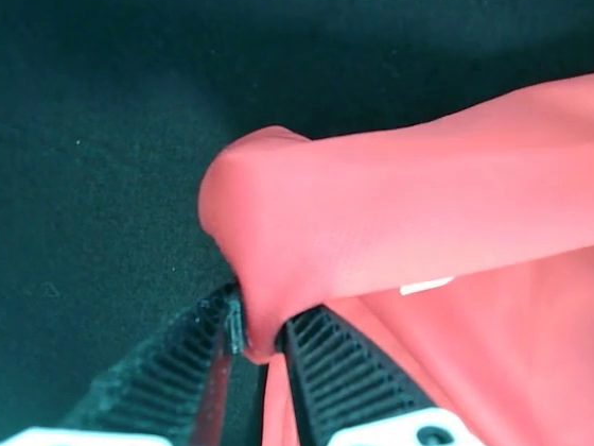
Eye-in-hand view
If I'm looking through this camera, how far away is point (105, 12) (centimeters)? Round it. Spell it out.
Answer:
nineteen centimetres
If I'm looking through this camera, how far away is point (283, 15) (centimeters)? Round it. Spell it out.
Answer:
nineteen centimetres
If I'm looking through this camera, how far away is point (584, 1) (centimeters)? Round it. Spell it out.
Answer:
nineteen centimetres
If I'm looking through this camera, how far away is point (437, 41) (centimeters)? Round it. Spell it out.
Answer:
twenty centimetres
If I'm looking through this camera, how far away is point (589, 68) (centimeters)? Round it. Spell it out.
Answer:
nineteen centimetres
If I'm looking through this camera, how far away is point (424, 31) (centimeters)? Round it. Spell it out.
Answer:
twenty centimetres
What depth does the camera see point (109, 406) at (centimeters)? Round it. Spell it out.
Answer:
eight centimetres
